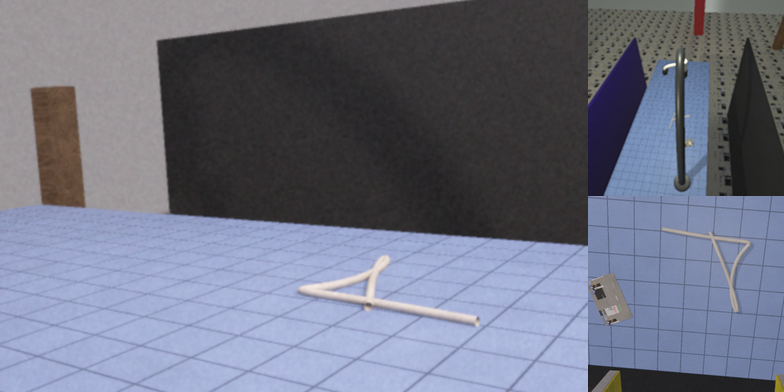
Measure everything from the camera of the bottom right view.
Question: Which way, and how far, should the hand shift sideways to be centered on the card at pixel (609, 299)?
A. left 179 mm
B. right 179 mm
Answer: A

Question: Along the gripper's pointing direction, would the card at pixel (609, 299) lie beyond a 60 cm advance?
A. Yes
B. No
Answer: B

